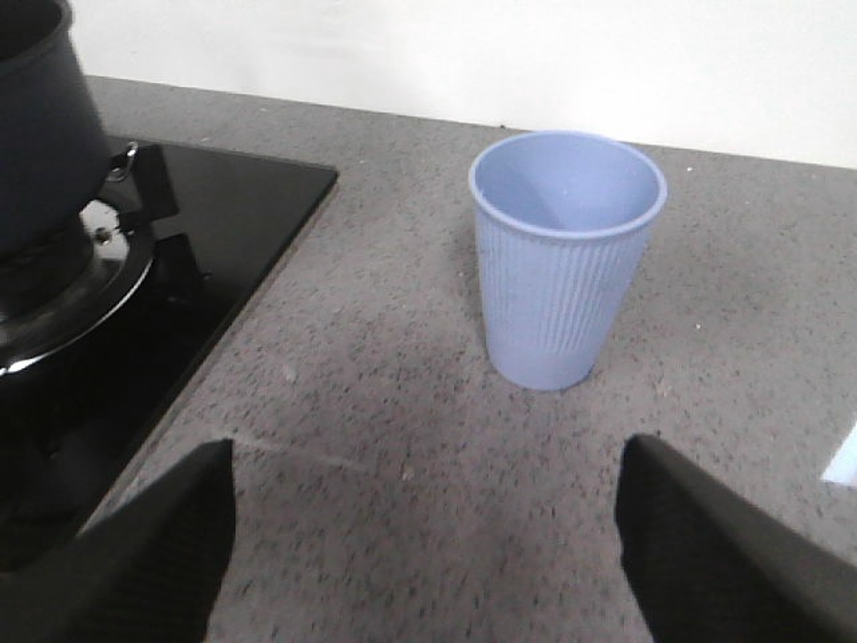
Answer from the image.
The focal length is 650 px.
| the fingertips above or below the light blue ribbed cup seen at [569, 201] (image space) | below |
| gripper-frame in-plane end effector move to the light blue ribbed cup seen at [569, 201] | right by 6.7 centimetres, up by 0.8 centimetres |
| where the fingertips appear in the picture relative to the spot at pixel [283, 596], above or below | above |
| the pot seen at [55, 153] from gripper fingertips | 28.3 centimetres |
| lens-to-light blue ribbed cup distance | 31.3 centimetres |
